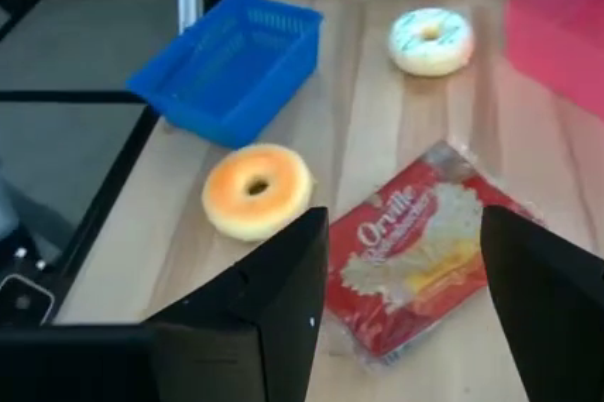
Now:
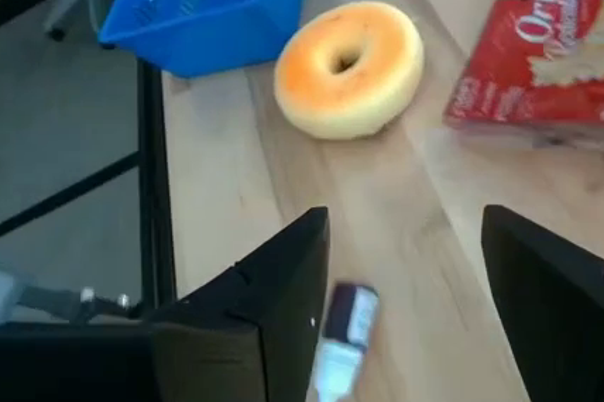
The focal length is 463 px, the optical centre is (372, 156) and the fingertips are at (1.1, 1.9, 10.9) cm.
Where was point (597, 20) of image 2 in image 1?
[404, 252]
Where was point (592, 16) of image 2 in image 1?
[403, 247]
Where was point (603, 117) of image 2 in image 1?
[346, 319]
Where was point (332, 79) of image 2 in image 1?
[239, 196]
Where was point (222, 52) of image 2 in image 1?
[201, 125]
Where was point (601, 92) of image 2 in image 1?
[353, 303]
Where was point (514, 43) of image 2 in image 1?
[352, 236]
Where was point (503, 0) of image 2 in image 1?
[364, 205]
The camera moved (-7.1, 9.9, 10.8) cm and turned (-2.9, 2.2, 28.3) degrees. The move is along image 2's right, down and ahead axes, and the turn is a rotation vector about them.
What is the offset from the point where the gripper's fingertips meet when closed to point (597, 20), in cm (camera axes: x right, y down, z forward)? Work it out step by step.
In image 1: (404, 252)
Lens distortion: small
With the camera's turn undone = (404, 252) rotated by (2.9, -2.2, -28.3) degrees = (422, 206)
Shift in y = 206 - 20 = 186 px
Pixels from centre = 206 - 156 = 50 px
Depth = (focal length · move down - pixels from centre · move ahead) / shift = (463 · 9.9 - 50 · 10.8) / 186 = (4583.7 - 540) / 186 = 4043.7 / 186 = 21.7 cm
Right of the camera ≈ 10.7 cm
Down from the camera ≈ -6.5 cm
Offset = (right, down, depth) - fingertips = (10.7, -6.5, 21.7) - (1.1, 1.9, 10.9) = (9.6, -8.4, 10.8) cm
Between the fingers? no
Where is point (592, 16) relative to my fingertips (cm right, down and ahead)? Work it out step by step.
In image 1: (403, 247)
Lens distortion: small
With the camera's turn undone = (403, 247) rotated by (2.9, -2.2, -28.3) degrees = (419, 203)
Shift in y = 203 - 16 = 187 px
Pixels from centre = 203 - 156 = 47 px
Depth = (focal length · move down - pixels from centre · move ahead) / shift = (463 · 9.9 - 47 · 10.8) / 187 = (4583.7 - 507.6) / 187 = 4076.1 / 187 = 21.8 cm
Right of the camera ≈ 10.5 cm
Down from the camera ≈ -6.7 cm
Offset = (right, down, depth) - fingertips = (10.5, -6.7, 21.8) - (1.1, 1.9, 10.9) = (9.4, -8.6, 10.9) cm
Between the fingers? no
